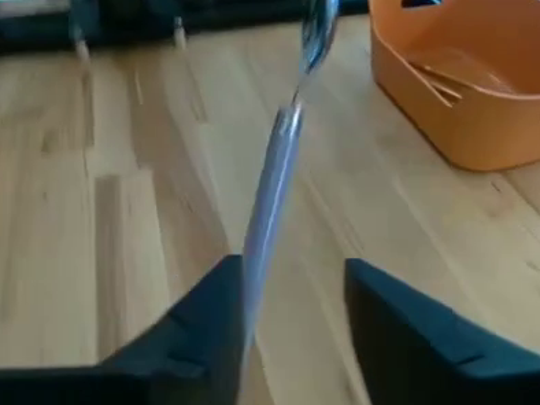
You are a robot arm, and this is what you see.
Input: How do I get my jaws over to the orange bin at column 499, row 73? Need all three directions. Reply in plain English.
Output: 226 mm to the right, 17 mm up and 363 mm forward in the gripper frame.
